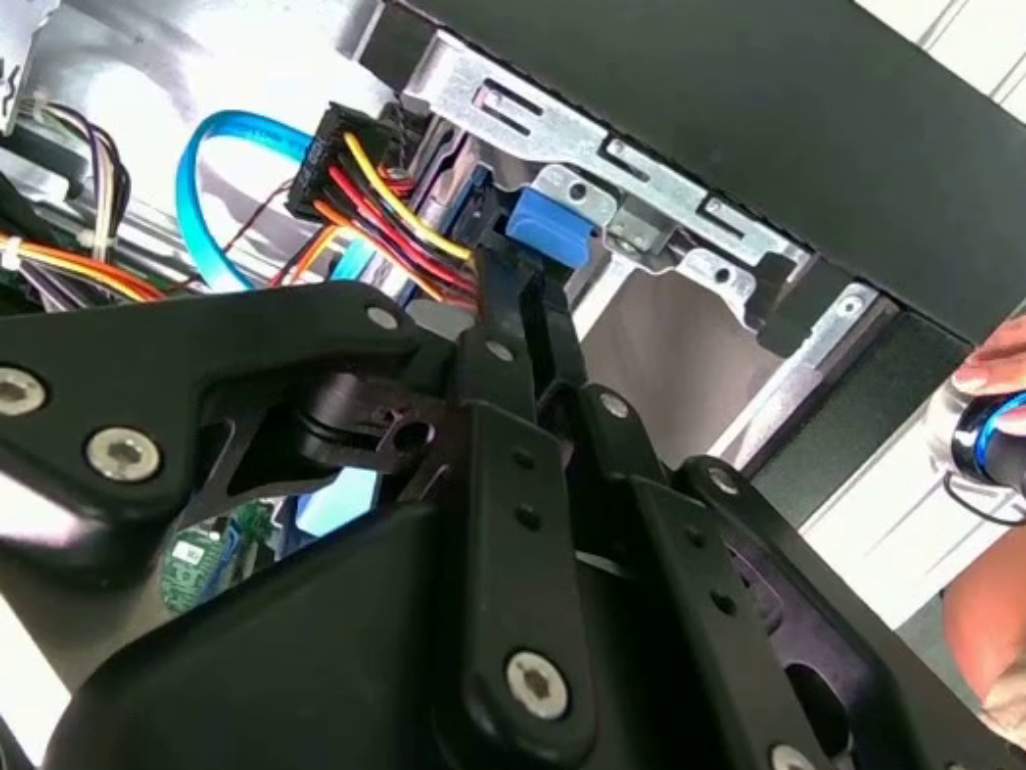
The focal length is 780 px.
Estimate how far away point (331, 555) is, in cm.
7.7
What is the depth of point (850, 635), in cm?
9.6
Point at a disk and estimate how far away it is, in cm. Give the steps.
Position in the image: (549, 228)
Edges: (511, 206), (588, 249)
Size in the image = sqrt((588 - 511)**2 + (249 - 206)**2) = 88 px
Physical size ~ 1.7 cm
Depth = focal length * physical size / size in the image = 780 * 1.7 / 88 = 15.1 cm
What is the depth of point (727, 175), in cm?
13.3
